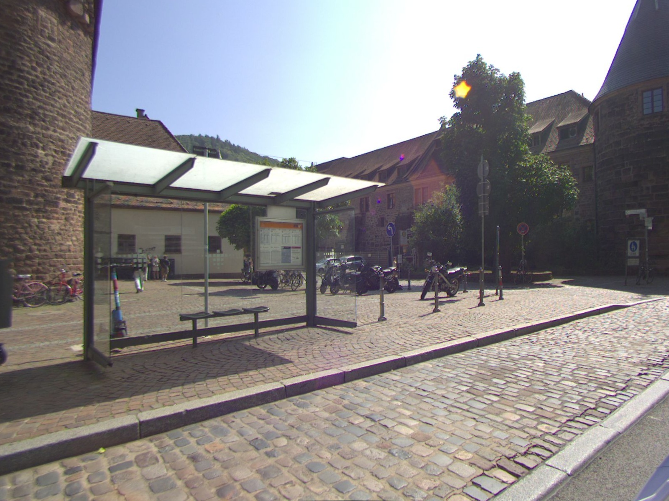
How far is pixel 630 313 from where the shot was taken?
9.20 m

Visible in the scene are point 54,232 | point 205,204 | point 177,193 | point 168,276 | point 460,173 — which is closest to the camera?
point 177,193

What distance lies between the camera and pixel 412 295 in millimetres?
12959

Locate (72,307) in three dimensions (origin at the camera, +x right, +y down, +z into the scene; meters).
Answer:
(-7.69, 1.60, 12.56)

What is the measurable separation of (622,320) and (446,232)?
24.2 metres

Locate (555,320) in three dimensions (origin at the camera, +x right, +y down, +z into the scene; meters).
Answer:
(4.32, 1.33, 7.97)

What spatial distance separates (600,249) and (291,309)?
1099 inches

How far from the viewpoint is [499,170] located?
21.8 metres

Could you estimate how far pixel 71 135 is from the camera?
14487 mm

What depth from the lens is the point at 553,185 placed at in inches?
814

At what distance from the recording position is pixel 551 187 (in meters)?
20.6

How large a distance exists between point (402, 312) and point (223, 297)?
7399mm

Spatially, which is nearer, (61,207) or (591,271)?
(61,207)

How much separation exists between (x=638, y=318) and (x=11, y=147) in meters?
17.0

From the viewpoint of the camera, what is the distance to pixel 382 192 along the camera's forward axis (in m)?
48.1

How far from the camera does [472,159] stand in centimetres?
2261

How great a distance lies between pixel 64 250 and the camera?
45.9 feet

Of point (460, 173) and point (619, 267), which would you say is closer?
point (460, 173)

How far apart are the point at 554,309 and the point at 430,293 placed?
5314 mm

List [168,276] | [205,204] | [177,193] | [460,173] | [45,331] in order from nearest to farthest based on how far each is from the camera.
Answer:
1. [177,193]
2. [205,204]
3. [45,331]
4. [460,173]
5. [168,276]

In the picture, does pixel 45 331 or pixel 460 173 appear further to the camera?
pixel 460 173

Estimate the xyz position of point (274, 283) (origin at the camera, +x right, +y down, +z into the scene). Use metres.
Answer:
(-2.72, 1.43, 19.02)

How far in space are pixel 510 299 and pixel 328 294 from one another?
6.07m
